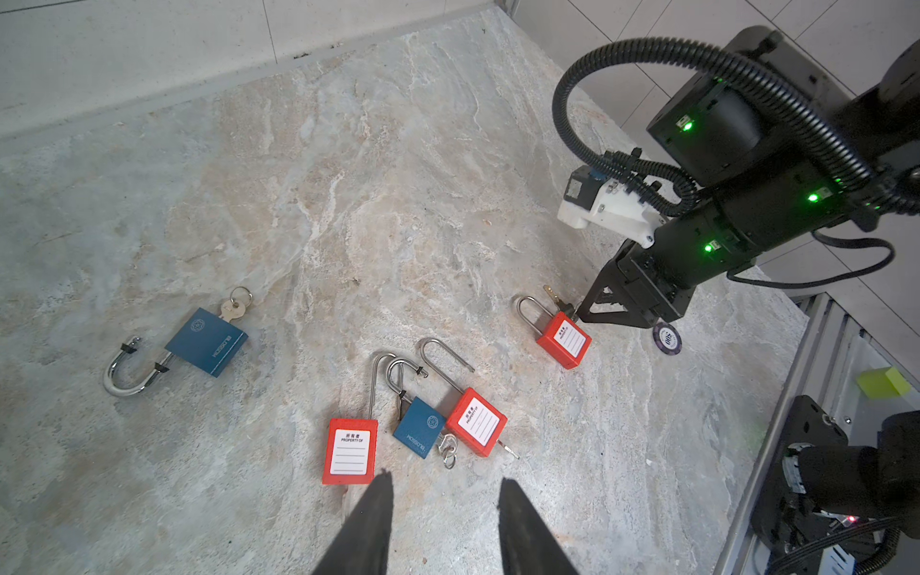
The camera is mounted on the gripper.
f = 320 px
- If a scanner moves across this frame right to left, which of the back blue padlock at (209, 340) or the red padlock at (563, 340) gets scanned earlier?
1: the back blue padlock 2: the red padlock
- 2
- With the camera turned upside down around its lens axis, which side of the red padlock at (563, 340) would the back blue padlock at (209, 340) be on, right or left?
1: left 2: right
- 2
